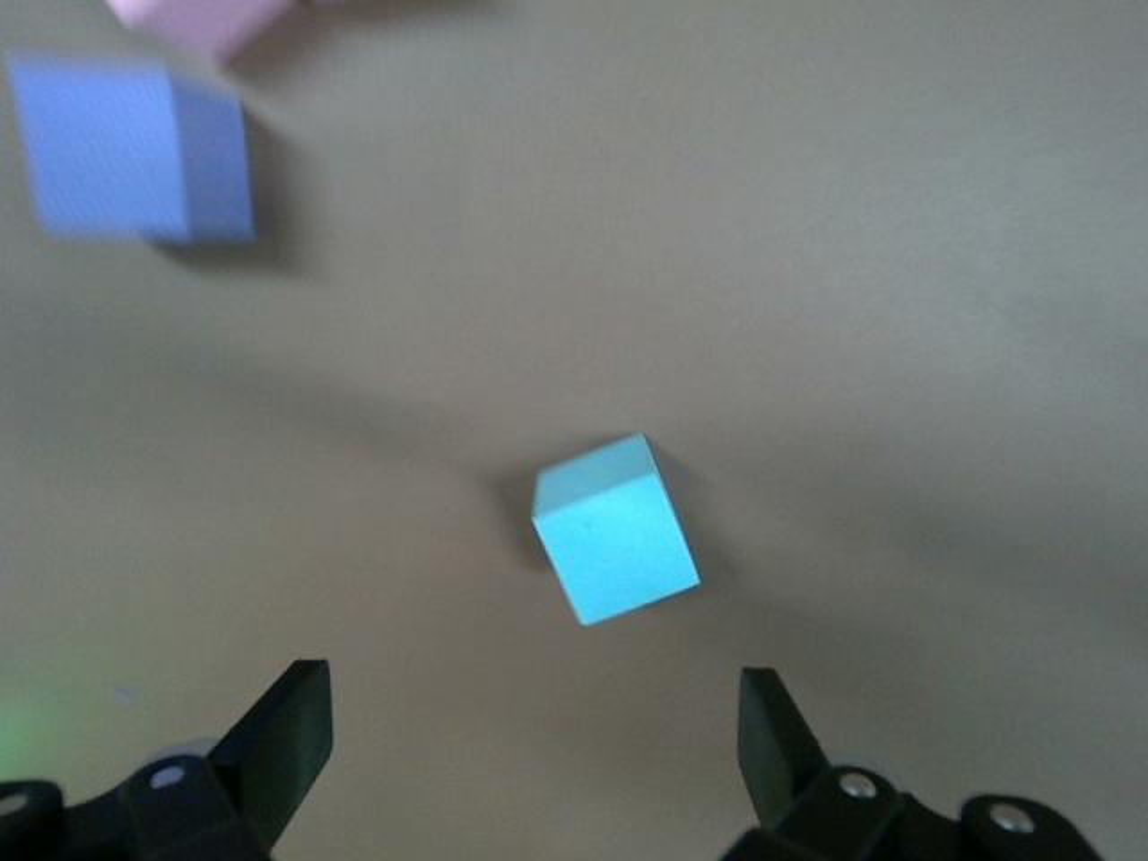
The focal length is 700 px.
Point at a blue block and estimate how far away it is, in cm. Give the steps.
Location: (607, 528)
Opposite edges: (581, 457), (638, 606)
Size in the image = sqrt((638 - 581)**2 + (606 - 457)**2) = 160 px
True size ~ 7.9 cm
Depth = focal length * true size / size in the image = 700 * 7.9 / 160 = 34.6 cm
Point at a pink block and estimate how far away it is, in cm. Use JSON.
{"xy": [212, 27], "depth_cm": 28.5}
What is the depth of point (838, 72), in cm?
31.6
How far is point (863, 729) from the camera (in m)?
0.418
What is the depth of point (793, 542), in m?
0.383
